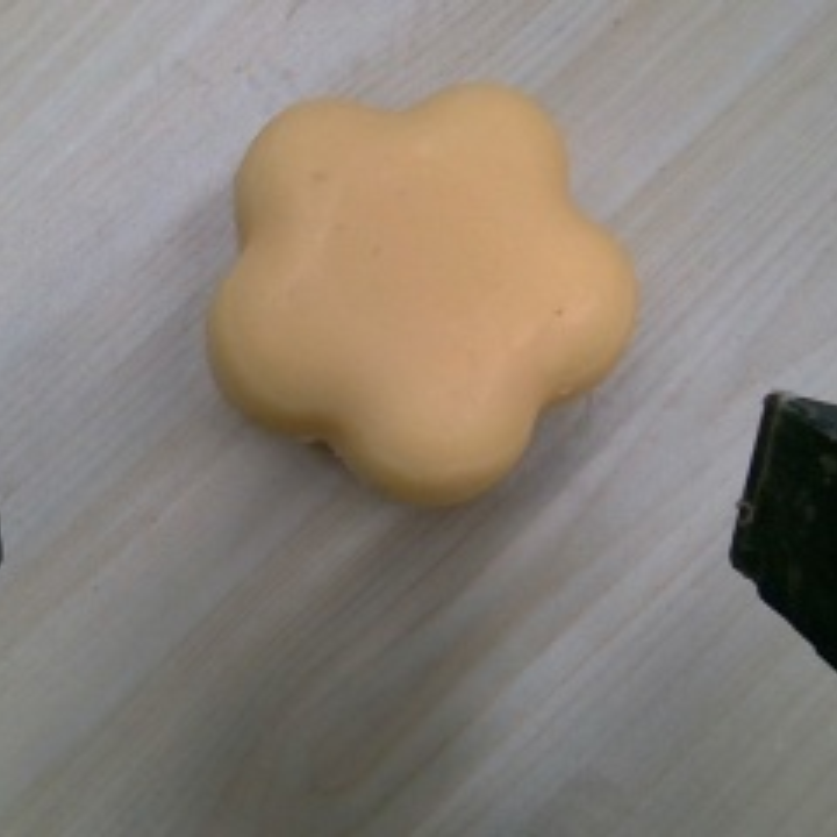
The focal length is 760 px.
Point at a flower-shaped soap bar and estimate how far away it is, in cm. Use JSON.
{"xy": [423, 305], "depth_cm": 10.5}
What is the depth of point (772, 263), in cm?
14.2
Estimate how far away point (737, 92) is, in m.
0.147
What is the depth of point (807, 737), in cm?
13.2
